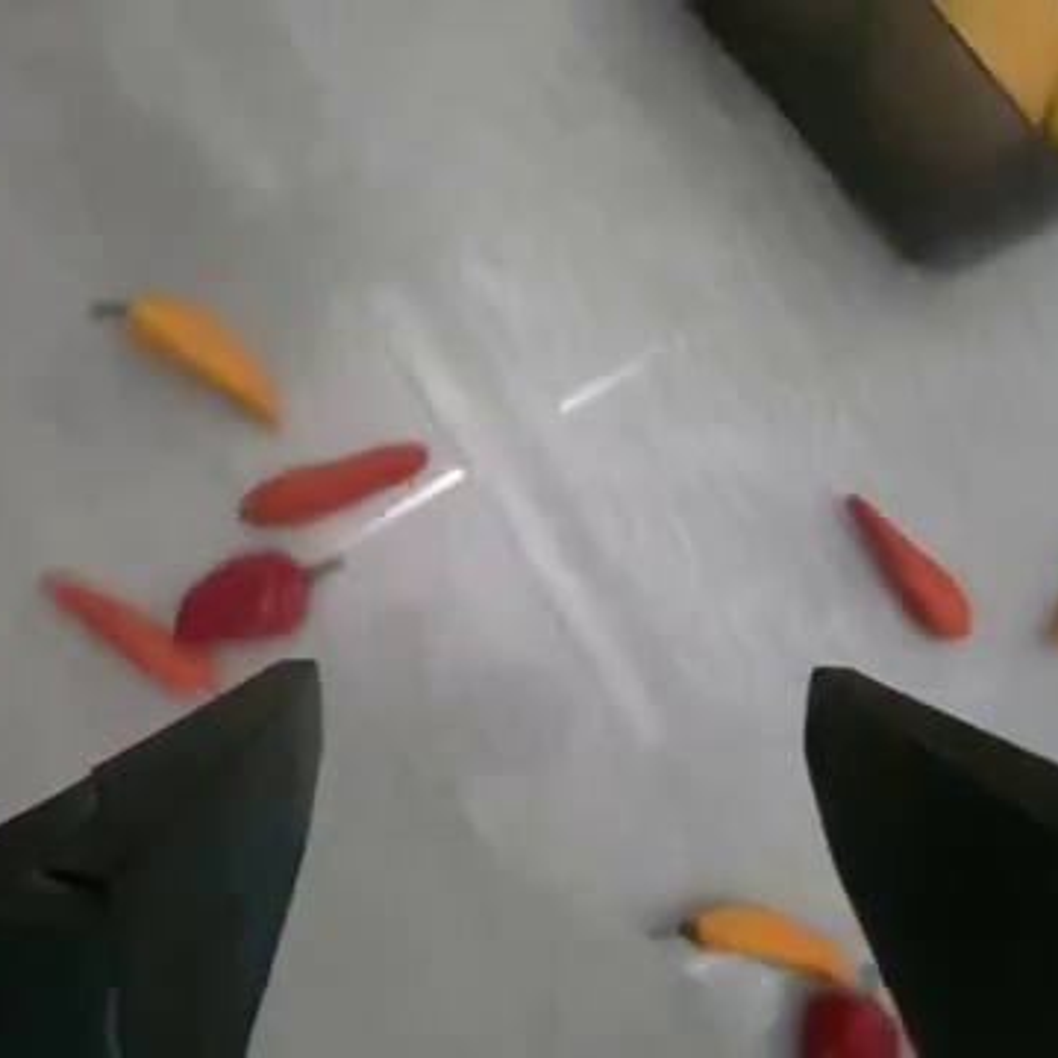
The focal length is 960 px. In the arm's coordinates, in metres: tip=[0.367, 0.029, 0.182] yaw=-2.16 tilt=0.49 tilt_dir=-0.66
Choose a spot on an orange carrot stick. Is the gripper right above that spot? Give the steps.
Orange carrot stick: at (927, 589)
Going straight down, the gripper lands at: (486, 670)
Offset right in the picture: about 0.140 m
Offset up in the picture: about 0.026 m
Picture right, in the arm's axes = (cos(yaw), sin(yaw)) = (cos(-2.16), sin(-2.16)) = (-0.556, -0.831)
Picture up, in the arm's axes = (-sin(yaw), cos(yaw)) = (0.831, -0.556)
Move = offset right * picture right + offset up * picture up = 0.140 * (-0.556, -0.831) + 0.026 * (0.831, -0.556) = (-0.056, -0.131) m
Goal = tip + move = (0.367, 0.029) + (-0.056, -0.131) = (0.311, -0.102) m
Distance to move = sqrt((-0.056)^2 + (-0.131)^2) = 0.142 m
Lined up (within 0.02 m)? 0.142 >= 0.02, so no
